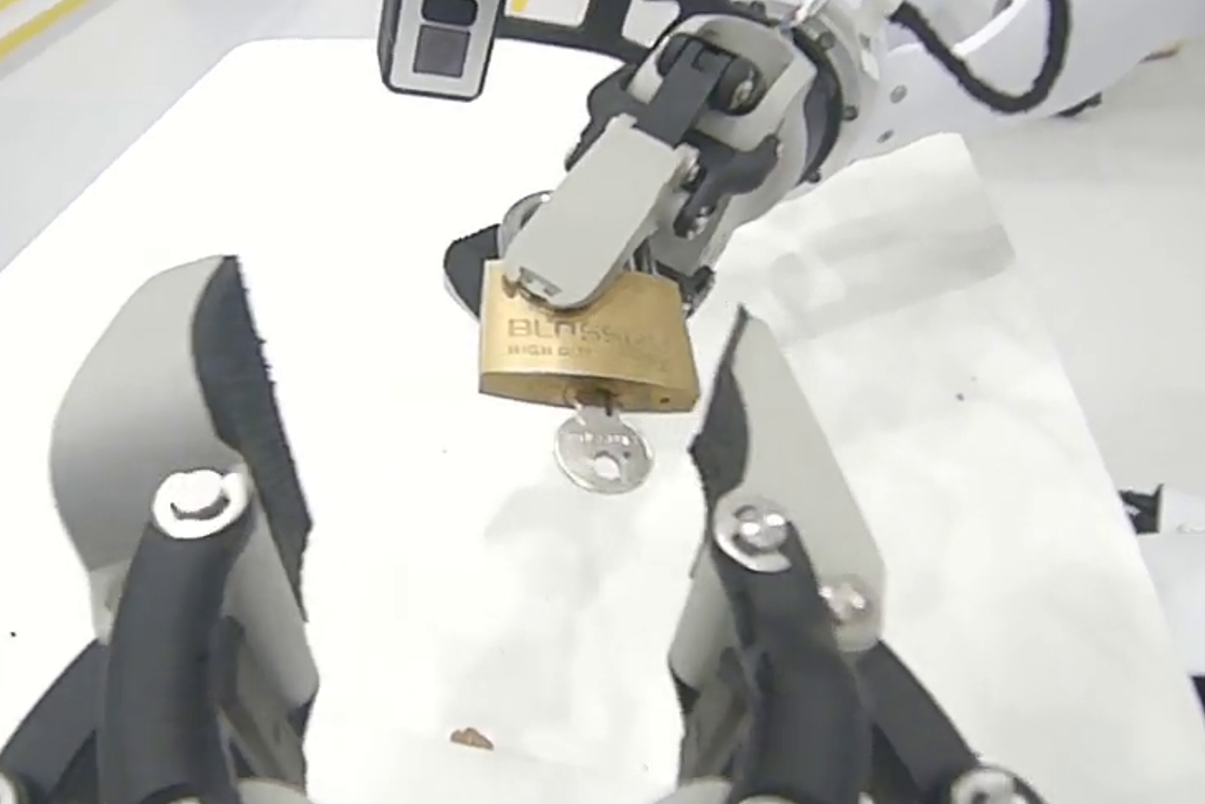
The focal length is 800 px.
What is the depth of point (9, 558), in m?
0.329
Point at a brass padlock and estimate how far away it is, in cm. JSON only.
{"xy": [587, 344], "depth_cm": 16.0}
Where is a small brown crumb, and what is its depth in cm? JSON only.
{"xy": [470, 740], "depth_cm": 26.4}
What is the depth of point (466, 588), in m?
0.306
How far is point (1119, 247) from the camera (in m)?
1.454
